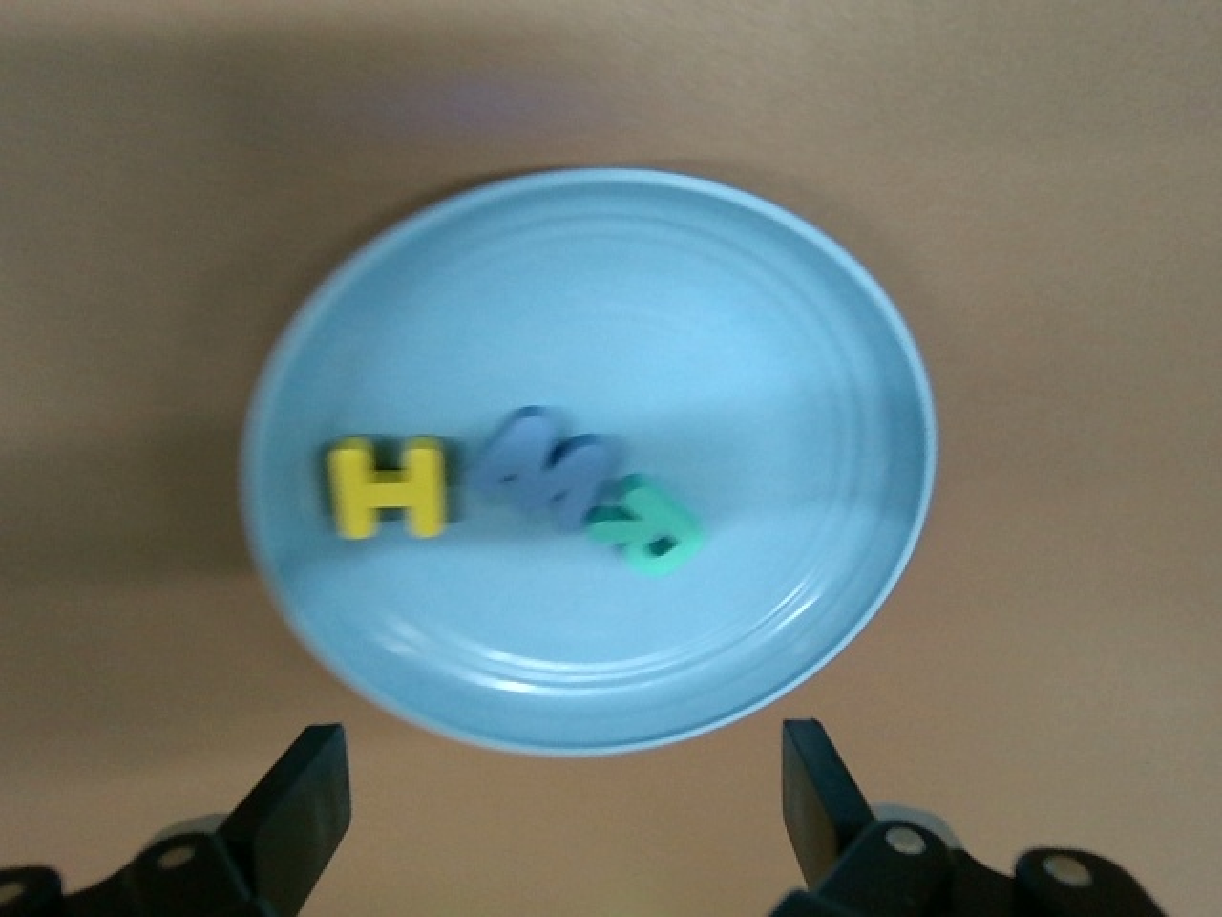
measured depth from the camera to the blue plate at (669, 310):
20.5 cm
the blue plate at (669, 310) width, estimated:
19.3 cm
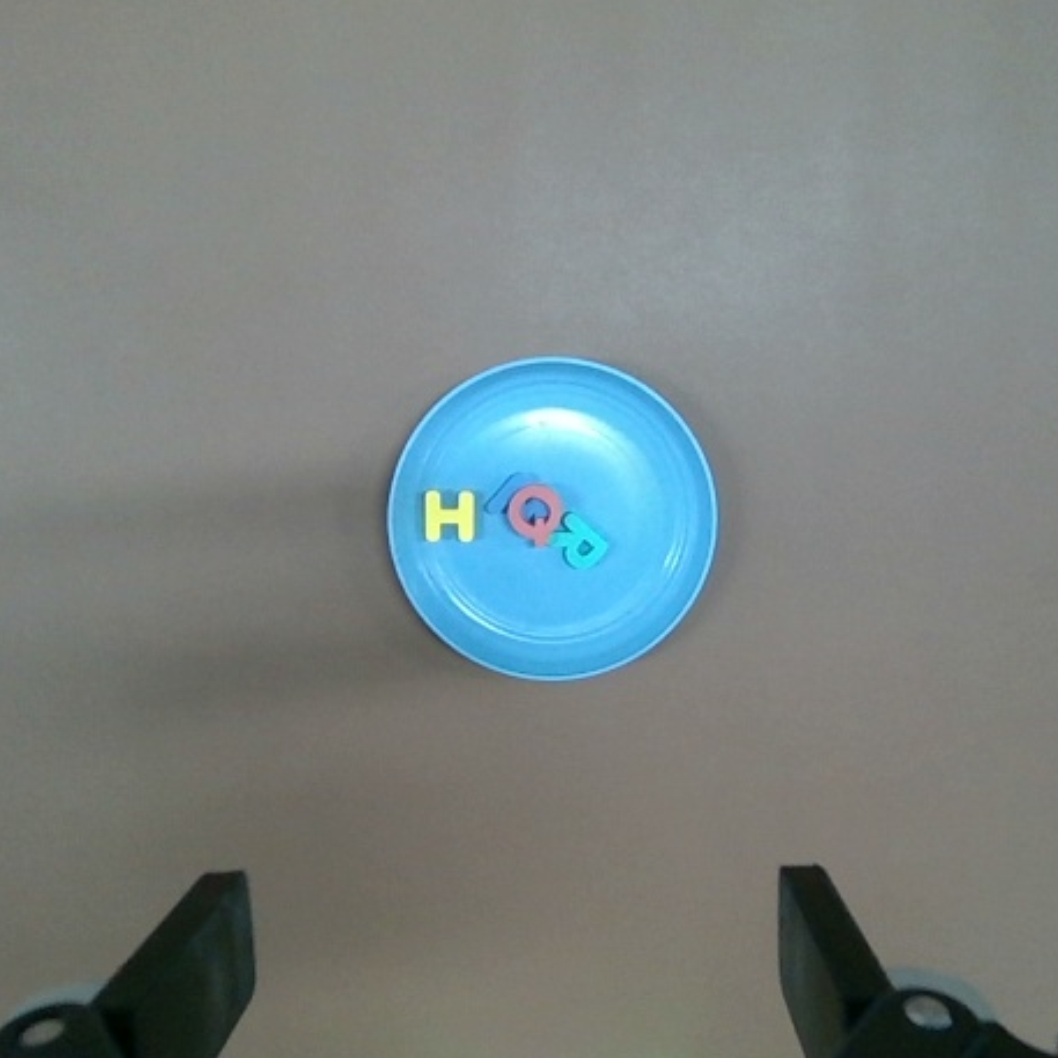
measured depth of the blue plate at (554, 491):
54.9 cm
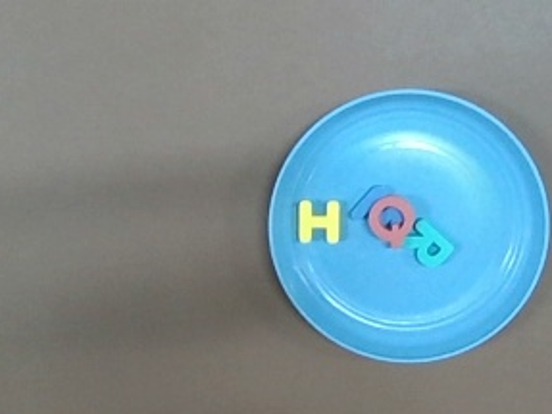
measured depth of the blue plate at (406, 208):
53.3 cm
